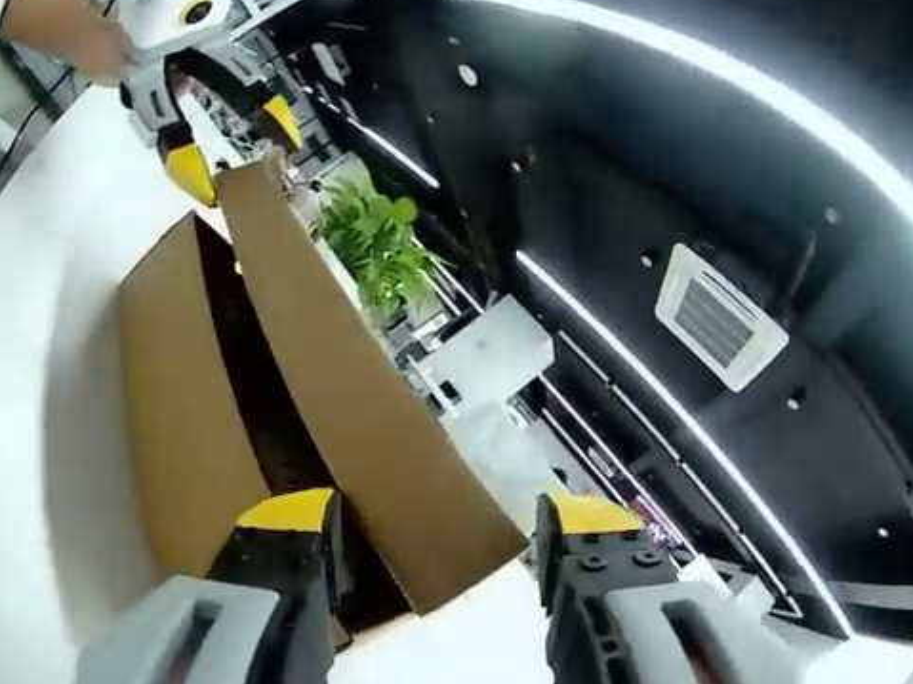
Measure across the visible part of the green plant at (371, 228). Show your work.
Actual span ~ 33.3 cm
Opposite edges: (341, 183), (421, 302)
Span in the image = sqrt((421 - 341)**2 + (302 - 183)**2) = 143 px
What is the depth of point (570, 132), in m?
2.685
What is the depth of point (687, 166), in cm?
195.8
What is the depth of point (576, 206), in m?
3.254
